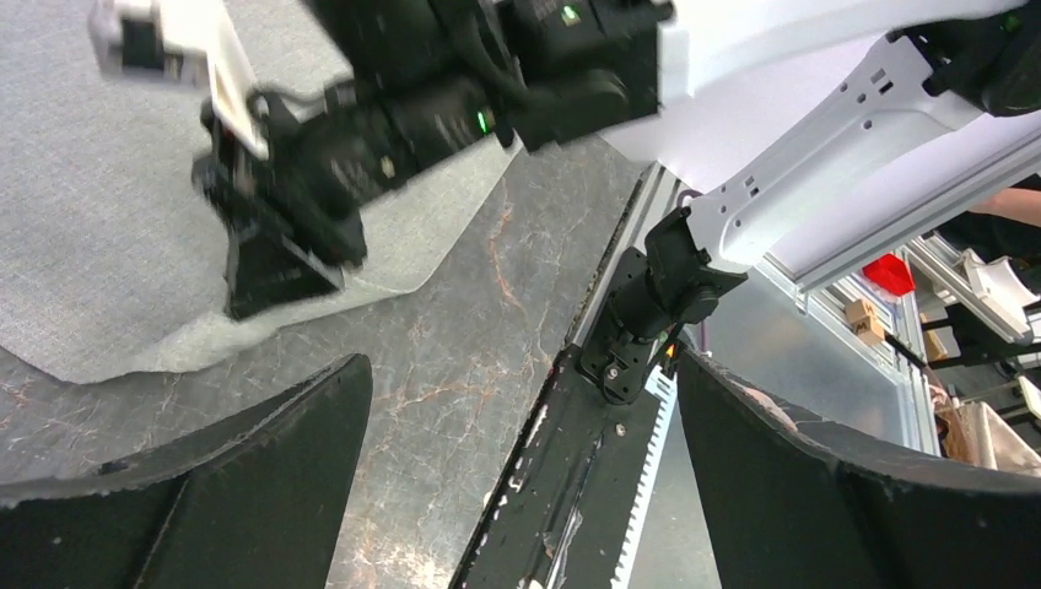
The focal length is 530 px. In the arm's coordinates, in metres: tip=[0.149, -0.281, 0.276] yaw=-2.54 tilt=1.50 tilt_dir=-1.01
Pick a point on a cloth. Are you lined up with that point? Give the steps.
Cloth: pixel (113, 238)
Spot straight below the gripper: (337, 535)
Error right in the picture ~ -0.186 m
Error up in the picture ~ 0.173 m
Picture right, in the arm's axes = (cos(yaw), sin(yaw)) = (cos(-2.54), sin(-2.54)) = (-0.824, -0.566)
Picture up, in the arm's axes = (-sin(yaw), cos(yaw)) = (0.566, -0.824)
Move = error right * picture right + error up * picture up = -0.186 * (-0.824, -0.566) + 0.173 * (0.566, -0.824) = (0.251, -0.037) m
New position = tip + move = (0.149, -0.281) + (0.251, -0.037) = (0.400, -0.318) m
Length of the move = sqrt(0.251**2 + (-0.037)**2) = 0.254 m
Lined up (within 0.02 m)? 0.254 >= 0.02, so no
